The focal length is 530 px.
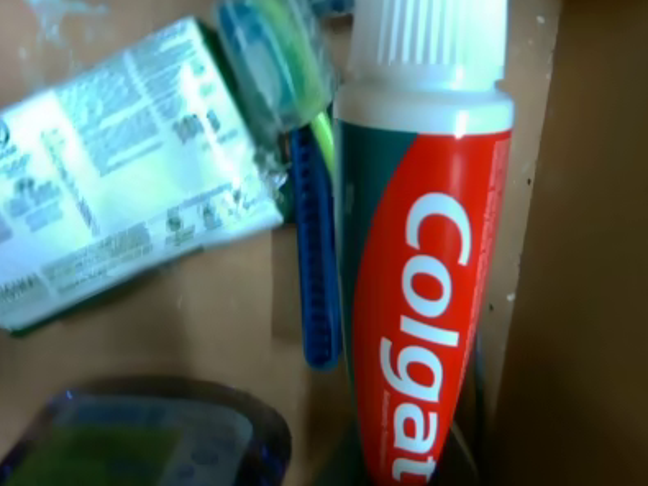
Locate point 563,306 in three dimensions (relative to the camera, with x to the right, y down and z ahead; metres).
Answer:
(0.069, 0.018, 0.146)

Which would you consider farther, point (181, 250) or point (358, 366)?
point (181, 250)

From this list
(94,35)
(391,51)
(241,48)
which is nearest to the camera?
(391,51)

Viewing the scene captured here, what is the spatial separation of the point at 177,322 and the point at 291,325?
0.124 feet

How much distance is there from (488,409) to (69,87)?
0.169m

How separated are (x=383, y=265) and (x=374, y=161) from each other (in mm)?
12

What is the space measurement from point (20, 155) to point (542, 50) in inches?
5.97

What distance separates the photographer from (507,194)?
17.4cm

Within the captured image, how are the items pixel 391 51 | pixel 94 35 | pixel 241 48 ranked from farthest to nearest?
pixel 94 35 > pixel 241 48 > pixel 391 51

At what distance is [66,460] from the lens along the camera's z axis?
14.4cm

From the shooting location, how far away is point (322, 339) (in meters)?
0.172

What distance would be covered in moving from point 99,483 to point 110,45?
0.121m

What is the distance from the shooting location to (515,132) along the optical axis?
16.9 centimetres

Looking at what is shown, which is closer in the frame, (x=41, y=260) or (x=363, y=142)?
(x=363, y=142)

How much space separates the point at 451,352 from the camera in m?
0.066

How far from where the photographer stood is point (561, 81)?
158 millimetres

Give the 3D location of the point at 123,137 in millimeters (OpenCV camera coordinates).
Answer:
(-50, -27, 144)

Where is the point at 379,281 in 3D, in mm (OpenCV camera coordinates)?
(7, 5, 64)

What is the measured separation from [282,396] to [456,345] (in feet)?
0.454

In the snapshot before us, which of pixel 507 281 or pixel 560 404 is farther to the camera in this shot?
pixel 507 281

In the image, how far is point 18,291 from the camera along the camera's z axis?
156 millimetres

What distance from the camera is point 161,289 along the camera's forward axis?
0.606 ft

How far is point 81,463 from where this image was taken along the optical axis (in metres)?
0.142
